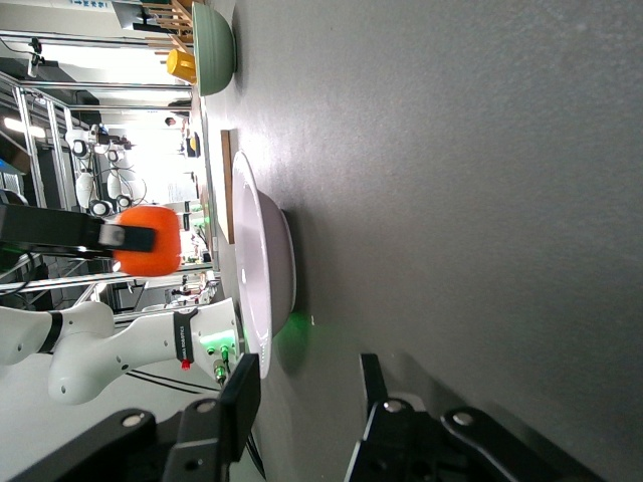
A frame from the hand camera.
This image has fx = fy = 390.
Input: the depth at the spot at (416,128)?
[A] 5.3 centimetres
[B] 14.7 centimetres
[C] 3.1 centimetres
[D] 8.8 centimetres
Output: [B] 14.7 centimetres
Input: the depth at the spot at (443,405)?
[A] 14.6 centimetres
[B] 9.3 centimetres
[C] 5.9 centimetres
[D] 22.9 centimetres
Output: [A] 14.6 centimetres
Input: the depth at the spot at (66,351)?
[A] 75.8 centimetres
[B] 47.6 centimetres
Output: [A] 75.8 centimetres
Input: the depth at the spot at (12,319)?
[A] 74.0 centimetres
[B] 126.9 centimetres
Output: [A] 74.0 centimetres
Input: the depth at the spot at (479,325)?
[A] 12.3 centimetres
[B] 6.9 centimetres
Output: [A] 12.3 centimetres
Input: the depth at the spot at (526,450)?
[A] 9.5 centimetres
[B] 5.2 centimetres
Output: [A] 9.5 centimetres
